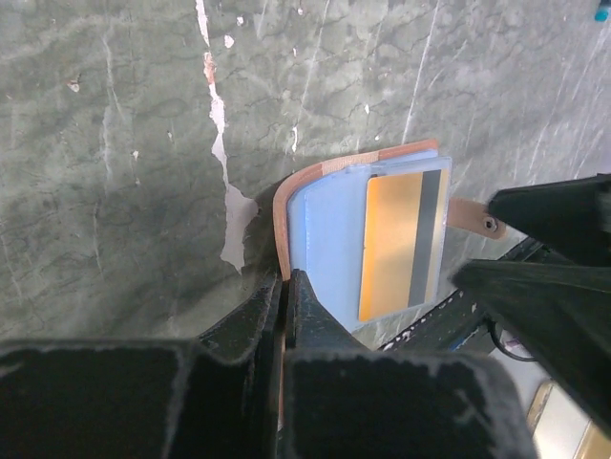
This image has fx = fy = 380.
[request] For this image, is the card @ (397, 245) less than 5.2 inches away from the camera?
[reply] no
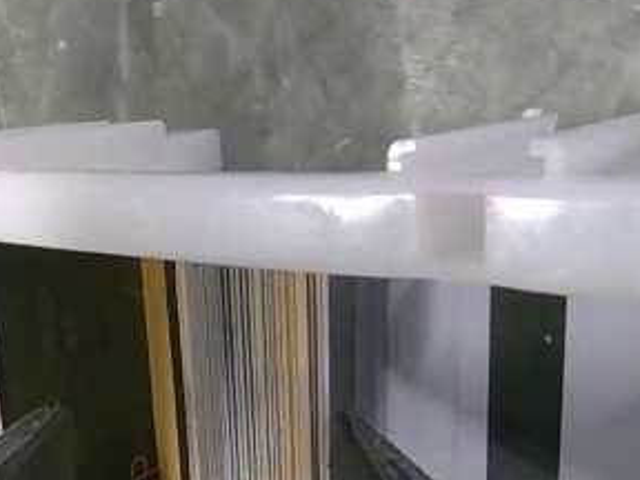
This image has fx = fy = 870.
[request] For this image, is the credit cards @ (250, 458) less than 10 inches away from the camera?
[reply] yes
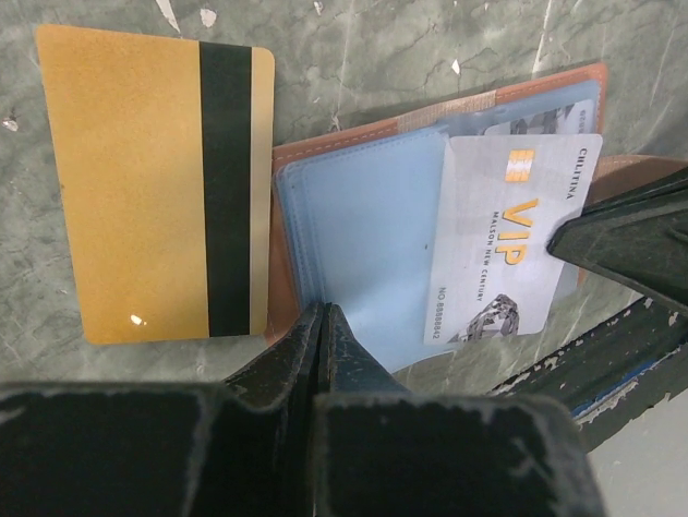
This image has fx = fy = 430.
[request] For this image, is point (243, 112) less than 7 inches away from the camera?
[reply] yes
